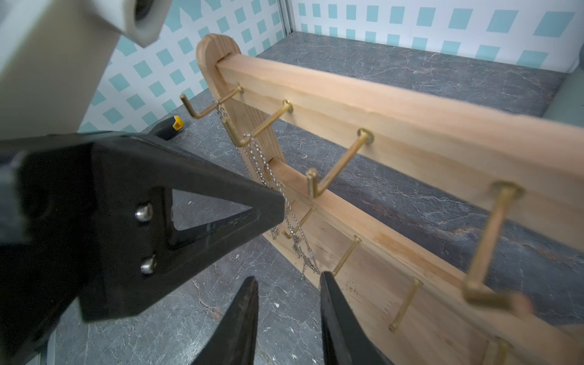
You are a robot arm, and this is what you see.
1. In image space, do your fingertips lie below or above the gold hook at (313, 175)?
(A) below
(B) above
A
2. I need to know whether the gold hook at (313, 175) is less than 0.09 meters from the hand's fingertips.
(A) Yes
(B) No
A
